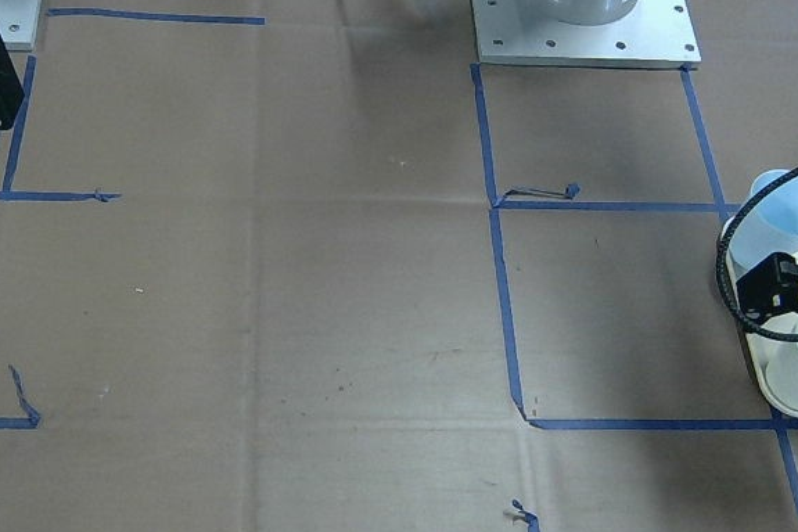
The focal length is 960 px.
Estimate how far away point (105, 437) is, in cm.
83.9
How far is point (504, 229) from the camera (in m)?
0.974
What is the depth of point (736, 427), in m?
0.872
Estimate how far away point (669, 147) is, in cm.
103.5
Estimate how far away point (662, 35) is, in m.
1.094
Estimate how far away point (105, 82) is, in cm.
104.0
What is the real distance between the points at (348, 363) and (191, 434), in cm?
15.6
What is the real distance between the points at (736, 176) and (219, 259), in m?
0.544
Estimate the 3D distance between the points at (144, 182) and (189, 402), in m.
0.248
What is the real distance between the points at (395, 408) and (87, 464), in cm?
27.3
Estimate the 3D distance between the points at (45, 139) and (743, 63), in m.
0.777
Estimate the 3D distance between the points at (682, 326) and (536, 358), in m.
0.150
